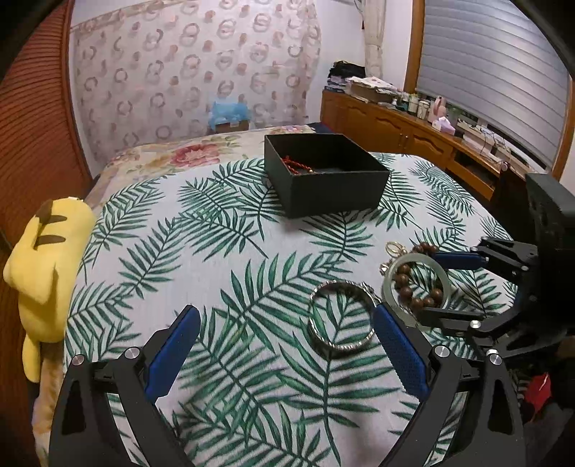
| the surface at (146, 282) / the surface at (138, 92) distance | 203 cm. |
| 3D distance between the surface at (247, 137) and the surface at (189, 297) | 126 cm. |
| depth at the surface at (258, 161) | 34 cm. |
